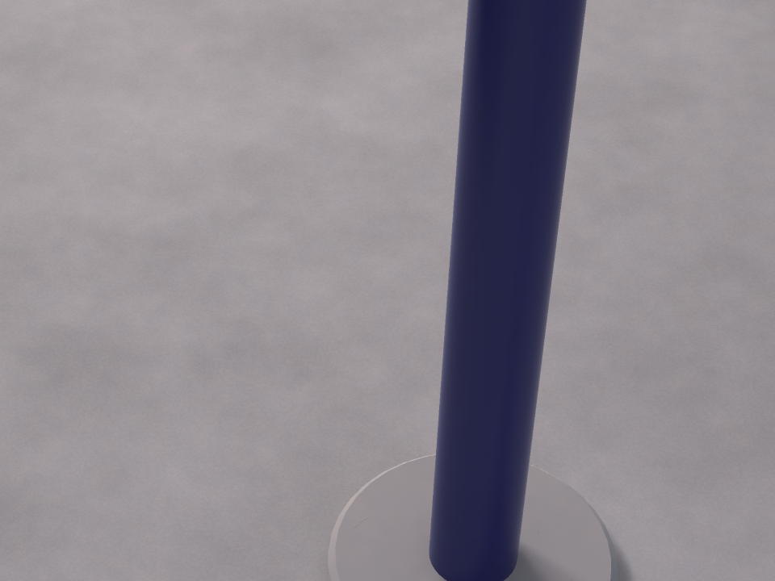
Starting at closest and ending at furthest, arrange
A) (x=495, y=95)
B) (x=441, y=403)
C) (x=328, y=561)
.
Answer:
(x=495, y=95) < (x=441, y=403) < (x=328, y=561)

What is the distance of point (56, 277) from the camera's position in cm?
59.4

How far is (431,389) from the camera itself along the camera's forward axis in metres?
0.56

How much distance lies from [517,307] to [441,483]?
72 mm

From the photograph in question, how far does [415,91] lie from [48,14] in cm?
15.8

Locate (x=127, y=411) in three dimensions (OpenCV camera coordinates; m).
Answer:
(-0.082, 0.038, 0.547)

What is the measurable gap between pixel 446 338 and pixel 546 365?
136 mm

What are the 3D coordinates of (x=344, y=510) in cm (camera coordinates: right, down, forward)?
(-1.3, 6.5, 51.0)

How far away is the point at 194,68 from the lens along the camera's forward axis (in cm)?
68.9

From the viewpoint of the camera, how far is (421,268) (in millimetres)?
603

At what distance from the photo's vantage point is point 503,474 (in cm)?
45.8

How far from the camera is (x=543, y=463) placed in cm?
53.6

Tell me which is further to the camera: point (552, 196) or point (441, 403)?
point (441, 403)

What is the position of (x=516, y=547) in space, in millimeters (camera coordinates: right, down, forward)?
(36, 72, 487)

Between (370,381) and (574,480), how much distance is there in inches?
2.96

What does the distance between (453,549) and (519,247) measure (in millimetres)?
112

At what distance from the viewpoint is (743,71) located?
70.0cm

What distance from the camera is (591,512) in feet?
1.68

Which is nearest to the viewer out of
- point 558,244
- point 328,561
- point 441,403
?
point 441,403

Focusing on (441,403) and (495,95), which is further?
(441,403)

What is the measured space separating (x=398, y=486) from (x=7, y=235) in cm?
18.3

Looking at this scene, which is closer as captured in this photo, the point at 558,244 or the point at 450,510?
the point at 450,510

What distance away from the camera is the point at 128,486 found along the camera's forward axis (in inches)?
20.61
